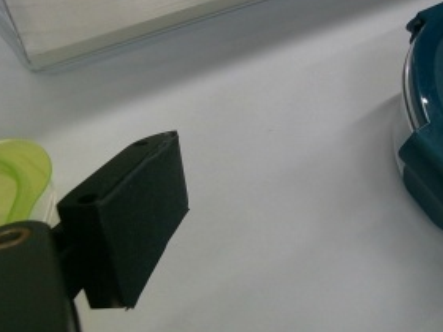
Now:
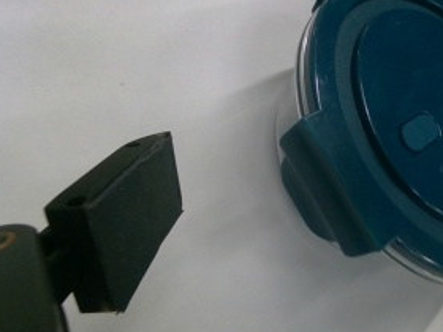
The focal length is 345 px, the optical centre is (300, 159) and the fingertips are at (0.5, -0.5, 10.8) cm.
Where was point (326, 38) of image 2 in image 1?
[425, 63]
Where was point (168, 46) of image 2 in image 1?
[298, 96]
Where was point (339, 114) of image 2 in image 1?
out of view
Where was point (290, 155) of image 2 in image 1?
[409, 164]
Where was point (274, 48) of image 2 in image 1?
[381, 79]
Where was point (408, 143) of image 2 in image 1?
out of view
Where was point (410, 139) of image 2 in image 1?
out of view
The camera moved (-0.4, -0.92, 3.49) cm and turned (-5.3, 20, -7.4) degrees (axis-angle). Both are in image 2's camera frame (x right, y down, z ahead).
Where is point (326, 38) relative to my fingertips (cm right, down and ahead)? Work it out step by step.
Match in image 1: (425, 63)
Lens distortion: small, but the shift is too small to rely on once the turn is undone
Estimated depth ≈ 13.1 cm
Right of the camera = (x - centre x) · depth / focal length = (326 - 300) · 13.1 / 345 = 1.0 cm
Down from the camera = (y - centre y) · depth / focal length = (38 - 159) · 13.1 / 345 = -4.6 cm
From the fingertips = (right, down, depth) - fingertips = (1.0, -4.6, 13.1) - (0.5, -0.5, 10.8) = (0.5, -4.1, 2.3) cm
Would the fingertips close on that exact spot? no
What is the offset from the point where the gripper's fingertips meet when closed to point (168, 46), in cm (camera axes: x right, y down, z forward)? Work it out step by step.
Match in image 1: (298, 96)
Lens distortion: small, but the shift is too small to rely on once the turn is undone
Estimated depth ≈ 17.6 cm
Right of the camera = (x - centre x) · depth / focal length = (168 - 300) · 17.6 / 345 = -6.7 cm
Down from the camera = (y - centre y) · depth / focal length = (46 - 159) · 17.6 / 345 = -5.8 cm
From the fingertips = (right, down, depth) - fingertips = (-6.7, -5.8, 17.6) - (0.5, -0.5, 10.8) = (-7.2, -5.3, 6.8) cm
Would the fingertips close on that exact spot? no
